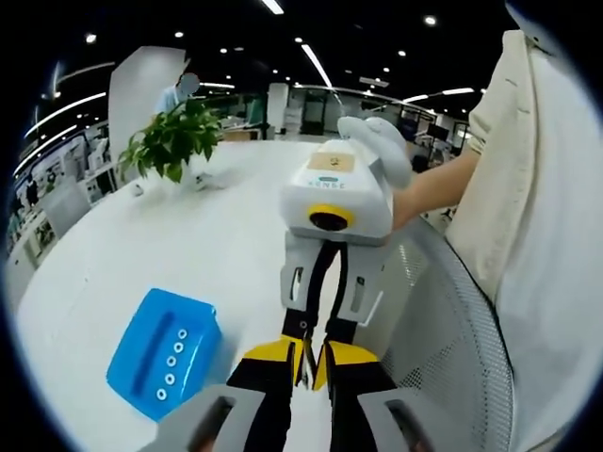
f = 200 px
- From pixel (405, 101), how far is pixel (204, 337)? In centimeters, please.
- About 645.4 centimeters.
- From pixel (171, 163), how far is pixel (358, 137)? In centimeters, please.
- About 61.9 centimeters.
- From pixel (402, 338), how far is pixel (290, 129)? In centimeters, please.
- About 587.5 centimeters.
